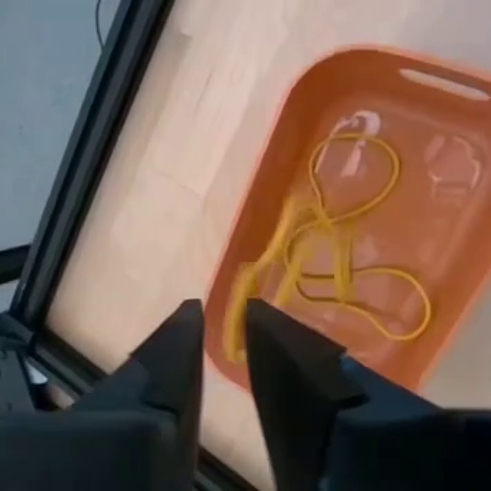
[request] Which way is the orange basket at <483, 141> from the fingertips, left or right, and how far?
[reply] 121mm to the right.
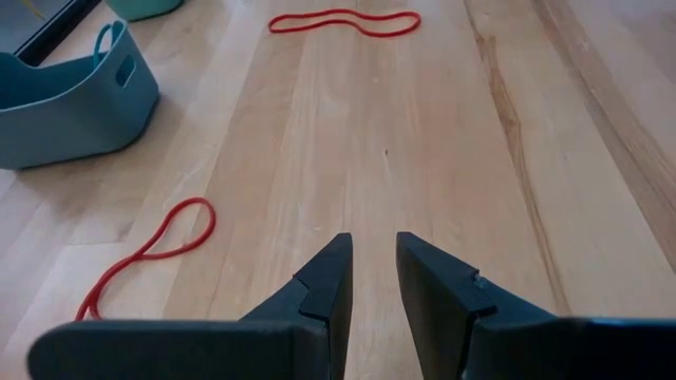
[request] Which way is the blue basket at <76, 103> from the fingertips, left or right, and how far?
[reply] 187mm to the left.
